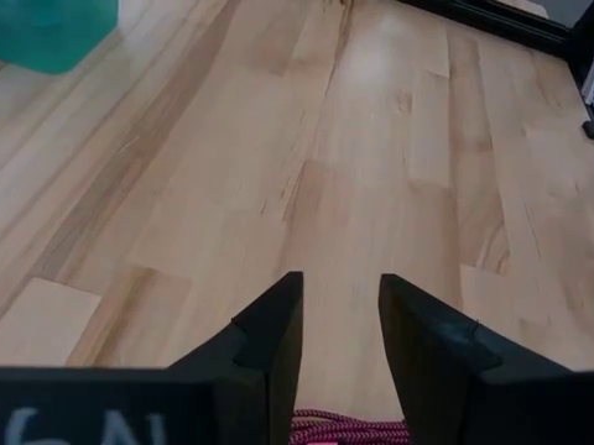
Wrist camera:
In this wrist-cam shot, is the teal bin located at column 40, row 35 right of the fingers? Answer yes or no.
no
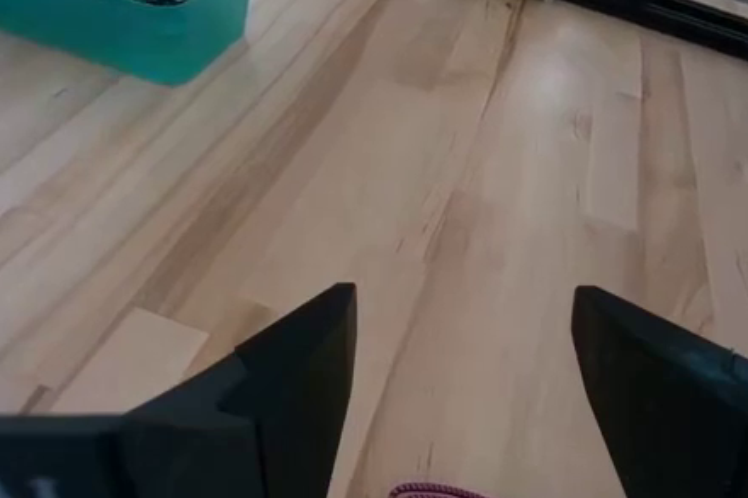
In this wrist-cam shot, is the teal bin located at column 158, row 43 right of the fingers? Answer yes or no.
no
